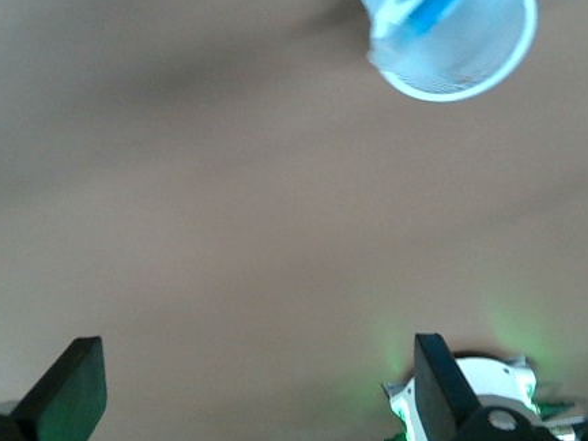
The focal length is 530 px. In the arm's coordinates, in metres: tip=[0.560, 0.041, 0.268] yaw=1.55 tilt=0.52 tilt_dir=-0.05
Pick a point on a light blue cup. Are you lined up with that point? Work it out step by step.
Light blue cup: at (449, 6)
Spot straight below the gripper: (279, 9)
Error right in the picture ≈ 0.122 m
Error up in the picture ≈ 0.005 m
Picture right, in the arm's axes = (cos(yaw), sin(yaw)) = (cos(1.55), sin(1.55)) = (0.021, 1.000)
Picture up, in the arm's axes = (-sin(yaw), cos(yaw)) = (-1.000, 0.021)
Move = error right × picture right + error up × picture up = 0.122 × (0.021, 1.000) + 0.005 × (-1.000, 0.021) = (-0.002, 0.122) m
Target = tip + move = (0.560, 0.041) + (-0.002, 0.122) = (0.558, 0.163) m
Distance to move = √((-0.002)² + 0.122²) = 0.122 m
Lined up (within 0.02 m)? 0.122 ≥ 0.02, so no
